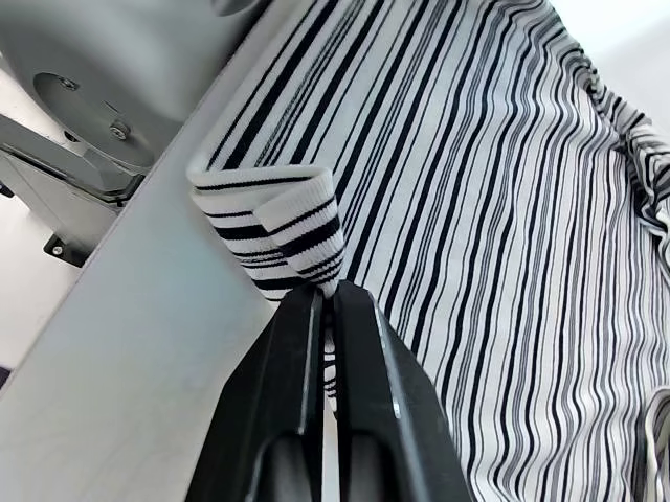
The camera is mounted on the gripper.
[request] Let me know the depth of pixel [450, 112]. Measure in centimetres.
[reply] 17.6 cm.
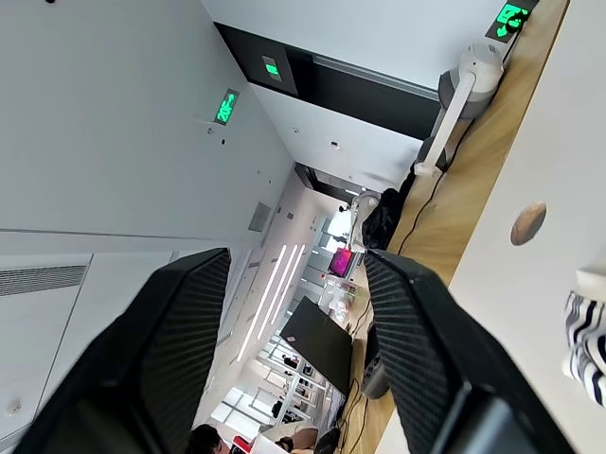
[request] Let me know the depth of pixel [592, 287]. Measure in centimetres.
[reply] 17.9 cm.
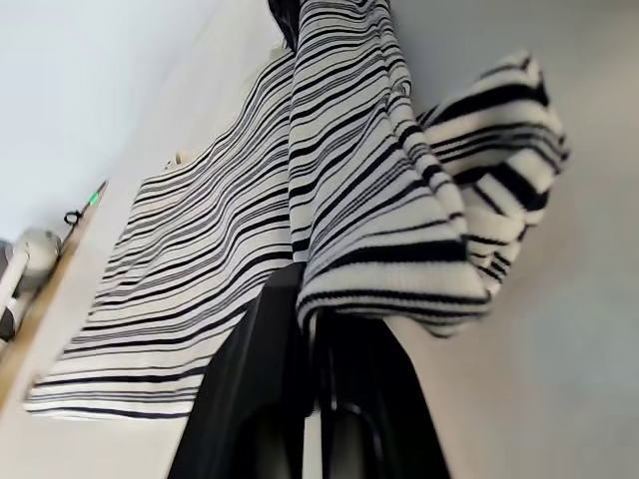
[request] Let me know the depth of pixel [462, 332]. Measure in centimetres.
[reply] 10.0 cm.
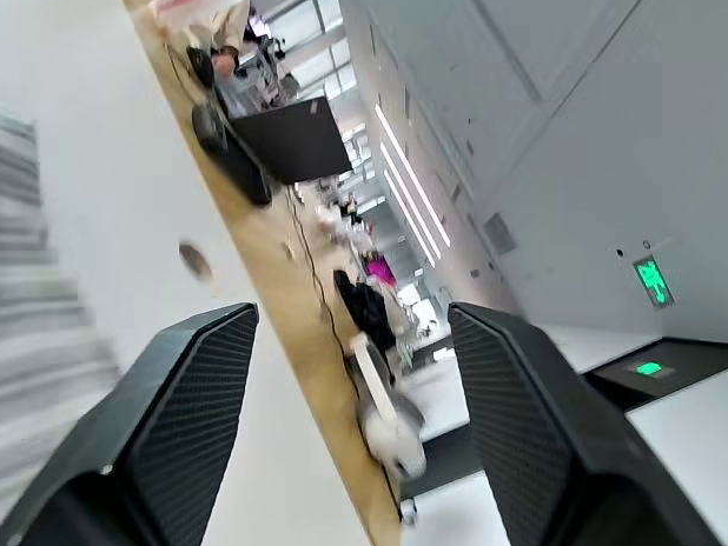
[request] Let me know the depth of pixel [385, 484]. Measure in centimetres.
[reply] 61.2 cm.
